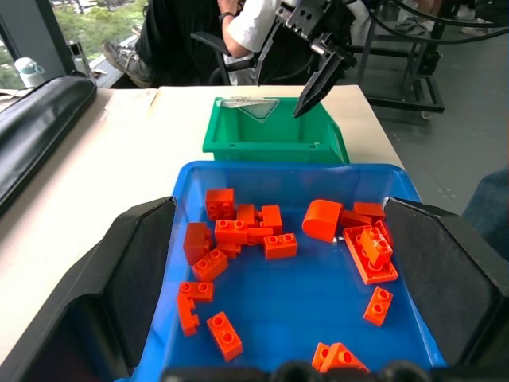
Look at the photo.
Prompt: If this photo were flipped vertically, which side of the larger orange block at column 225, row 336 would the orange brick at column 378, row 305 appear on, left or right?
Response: Right.

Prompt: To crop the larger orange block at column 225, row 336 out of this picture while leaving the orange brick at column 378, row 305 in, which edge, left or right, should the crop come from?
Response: Left.

